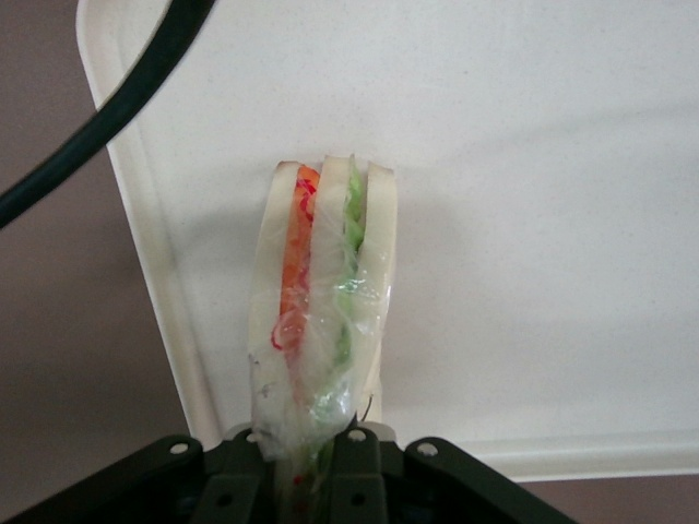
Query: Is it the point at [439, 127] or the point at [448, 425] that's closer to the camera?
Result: The point at [439, 127]
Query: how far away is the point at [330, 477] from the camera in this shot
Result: Roughly 101 mm
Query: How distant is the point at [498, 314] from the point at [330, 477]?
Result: Roughly 136 mm
